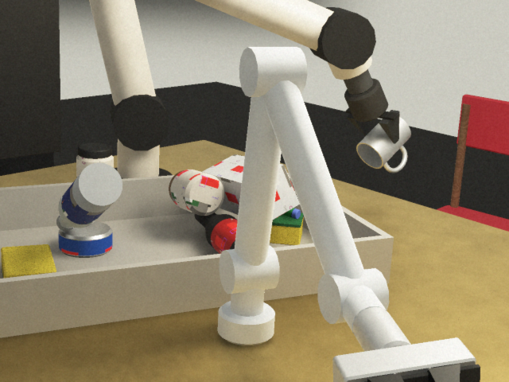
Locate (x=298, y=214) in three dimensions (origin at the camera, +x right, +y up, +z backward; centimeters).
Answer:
(7.5, -4.0, -145.4)

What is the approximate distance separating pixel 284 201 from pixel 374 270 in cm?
41.2

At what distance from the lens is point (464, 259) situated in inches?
56.43

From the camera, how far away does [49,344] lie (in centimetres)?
107.2

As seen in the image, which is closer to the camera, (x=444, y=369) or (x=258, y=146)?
(x=444, y=369)

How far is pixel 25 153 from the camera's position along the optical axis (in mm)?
1565

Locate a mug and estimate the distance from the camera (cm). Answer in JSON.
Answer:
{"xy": [383, 147], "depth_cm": 173.9}

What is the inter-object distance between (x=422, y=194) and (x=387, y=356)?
397.0 centimetres

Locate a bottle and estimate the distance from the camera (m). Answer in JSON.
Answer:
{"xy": [89, 196], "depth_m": 1.141}

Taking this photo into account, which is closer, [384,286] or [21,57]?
[384,286]

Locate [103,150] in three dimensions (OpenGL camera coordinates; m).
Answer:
(-0.268, 0.071, -1.524)

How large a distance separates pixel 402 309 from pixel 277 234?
0.955ft

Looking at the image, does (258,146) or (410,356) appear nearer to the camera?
(410,356)

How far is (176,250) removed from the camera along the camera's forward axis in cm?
139.5

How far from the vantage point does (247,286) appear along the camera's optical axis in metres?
1.08

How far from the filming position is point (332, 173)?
5026 mm

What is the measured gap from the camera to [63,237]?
4.400 feet

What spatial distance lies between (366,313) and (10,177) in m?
1.07

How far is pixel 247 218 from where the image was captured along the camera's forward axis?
1050 mm
